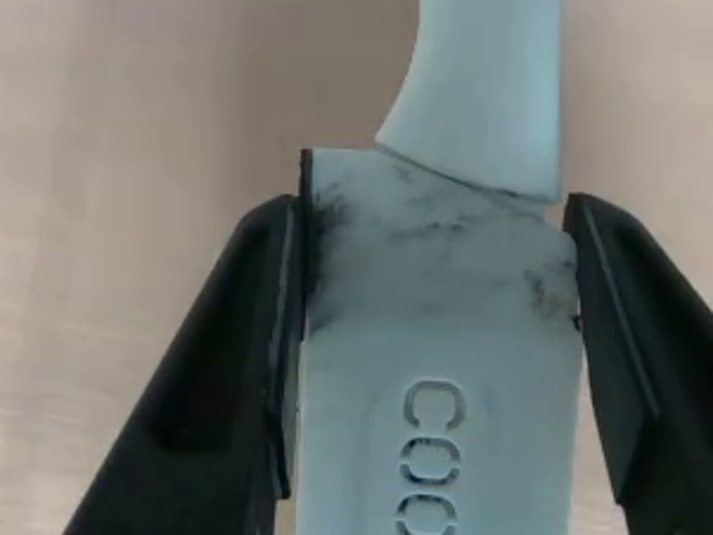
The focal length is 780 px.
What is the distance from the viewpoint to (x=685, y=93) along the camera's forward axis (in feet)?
0.802

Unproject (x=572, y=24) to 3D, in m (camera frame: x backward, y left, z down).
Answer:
(-0.250, -0.072, -0.080)

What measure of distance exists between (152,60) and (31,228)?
0.220 ft

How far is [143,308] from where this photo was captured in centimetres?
24.0

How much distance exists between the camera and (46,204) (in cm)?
24.8

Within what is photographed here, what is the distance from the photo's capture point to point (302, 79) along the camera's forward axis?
0.827 feet

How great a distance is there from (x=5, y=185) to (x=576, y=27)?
193mm

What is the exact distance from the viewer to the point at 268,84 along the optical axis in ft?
0.828

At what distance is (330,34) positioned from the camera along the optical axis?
0.836ft

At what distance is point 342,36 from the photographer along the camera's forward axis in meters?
0.254

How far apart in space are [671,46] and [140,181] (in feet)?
0.585

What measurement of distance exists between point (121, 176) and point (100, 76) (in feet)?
0.118

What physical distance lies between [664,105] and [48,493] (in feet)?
0.736

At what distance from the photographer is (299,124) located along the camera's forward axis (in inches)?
9.82

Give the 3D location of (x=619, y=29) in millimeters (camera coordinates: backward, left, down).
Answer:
(-249, -87, -79)

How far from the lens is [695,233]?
0.773 ft

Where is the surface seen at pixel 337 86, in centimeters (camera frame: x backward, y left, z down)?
(-25.1, 0.6, -5.9)

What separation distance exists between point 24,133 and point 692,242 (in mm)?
216
